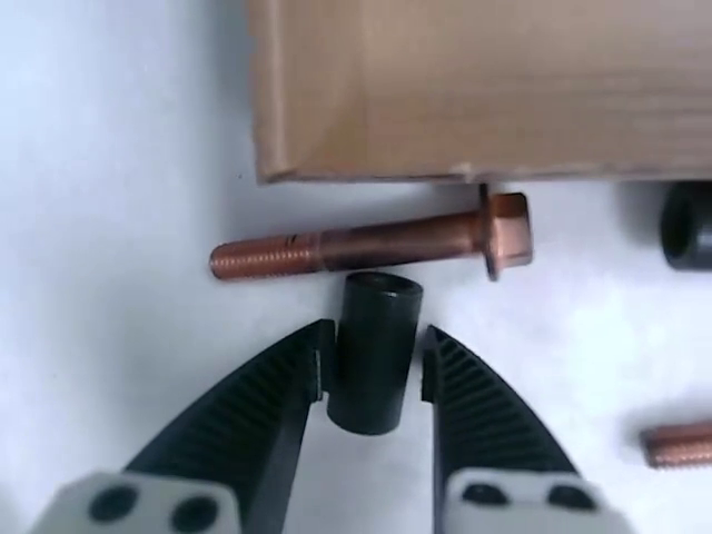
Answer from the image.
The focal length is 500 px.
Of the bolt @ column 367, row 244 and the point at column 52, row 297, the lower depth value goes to the bolt @ column 367, row 244.
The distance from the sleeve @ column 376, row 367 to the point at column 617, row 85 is 8 cm.
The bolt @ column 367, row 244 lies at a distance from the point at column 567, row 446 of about 7 cm.
